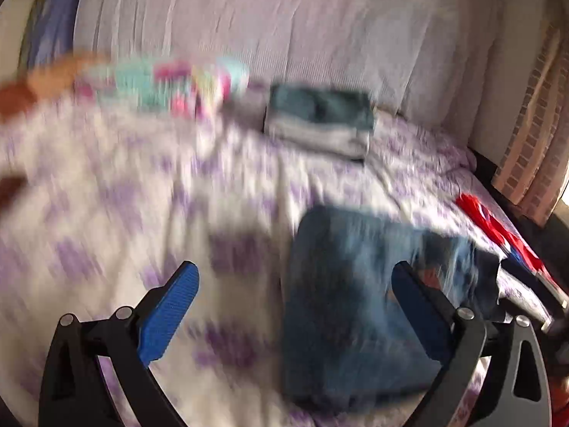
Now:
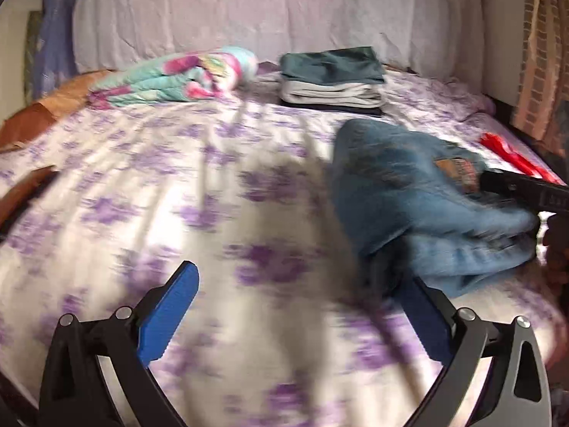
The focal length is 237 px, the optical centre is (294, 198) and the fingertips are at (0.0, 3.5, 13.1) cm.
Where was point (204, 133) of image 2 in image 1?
[177, 169]
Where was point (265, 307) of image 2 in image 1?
[218, 388]
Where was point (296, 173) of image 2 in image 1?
[262, 242]
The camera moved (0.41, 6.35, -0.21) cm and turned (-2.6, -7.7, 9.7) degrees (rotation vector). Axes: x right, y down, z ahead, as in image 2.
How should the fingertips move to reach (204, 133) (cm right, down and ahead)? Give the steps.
Same point in image 1: (177, 169)
Lens distortion: too large to triangulate
Depth by eye ≈ 30.6 cm
Right of the camera ≈ -12.6 cm
Down from the camera ≈ -9.2 cm
From the fingertips = (right, down, depth) - fingertips = (-12.6, -9.2, 30.6) - (0.0, 3.5, 13.1) = (-12.6, -12.7, 17.5) cm
Between the fingers? no
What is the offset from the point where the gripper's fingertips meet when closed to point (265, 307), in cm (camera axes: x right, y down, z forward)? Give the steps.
Same point in image 1: (218, 388)
Lens distortion: too large to triangulate
Depth by eye ≈ 12.3 cm
Right of the camera ≈ -1.6 cm
Down from the camera ≈ 6.1 cm
From the fingertips = (right, down, depth) - fingertips = (-1.6, 6.1, 12.3) - (0.0, 3.5, 13.1) = (-1.6, 2.6, -0.8) cm
Between the fingers? no
